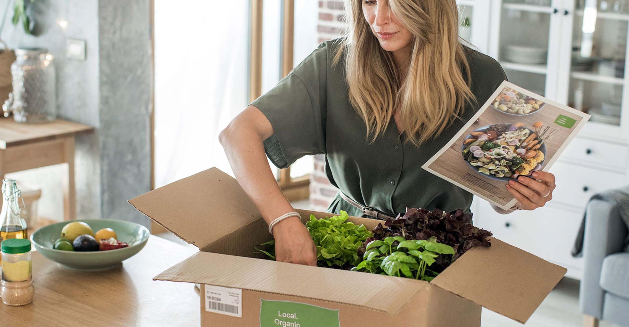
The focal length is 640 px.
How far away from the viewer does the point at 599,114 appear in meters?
3.40

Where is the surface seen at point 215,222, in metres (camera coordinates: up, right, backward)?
(-0.12, -0.20, -1.28)

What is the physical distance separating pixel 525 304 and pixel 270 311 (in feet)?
1.30

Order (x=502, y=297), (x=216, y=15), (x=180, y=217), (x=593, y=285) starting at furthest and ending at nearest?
(x=216, y=15)
(x=593, y=285)
(x=180, y=217)
(x=502, y=297)

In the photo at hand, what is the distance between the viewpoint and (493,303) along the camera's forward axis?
95 cm

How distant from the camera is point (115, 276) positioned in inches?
59.1

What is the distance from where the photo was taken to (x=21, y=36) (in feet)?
12.3

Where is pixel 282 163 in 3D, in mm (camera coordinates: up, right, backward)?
(0, -79, -1568)

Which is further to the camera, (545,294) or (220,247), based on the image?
(220,247)

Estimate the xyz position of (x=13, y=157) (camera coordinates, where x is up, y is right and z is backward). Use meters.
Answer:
(0.03, -1.50, -3.19)

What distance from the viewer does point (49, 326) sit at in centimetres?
125

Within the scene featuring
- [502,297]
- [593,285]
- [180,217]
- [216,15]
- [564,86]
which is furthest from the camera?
[216,15]

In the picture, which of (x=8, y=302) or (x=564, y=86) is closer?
(x=8, y=302)

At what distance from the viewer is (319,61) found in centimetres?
161

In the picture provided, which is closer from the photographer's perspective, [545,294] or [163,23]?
[545,294]

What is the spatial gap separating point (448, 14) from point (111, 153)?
2588mm

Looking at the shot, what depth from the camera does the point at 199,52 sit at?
4266 millimetres

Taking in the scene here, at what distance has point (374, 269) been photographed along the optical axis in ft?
3.57

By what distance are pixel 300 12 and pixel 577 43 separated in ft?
6.93

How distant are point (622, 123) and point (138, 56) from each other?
261 cm

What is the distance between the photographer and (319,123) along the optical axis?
1611mm

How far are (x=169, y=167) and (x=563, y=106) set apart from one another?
10.7ft

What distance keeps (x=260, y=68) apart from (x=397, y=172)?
3.27m
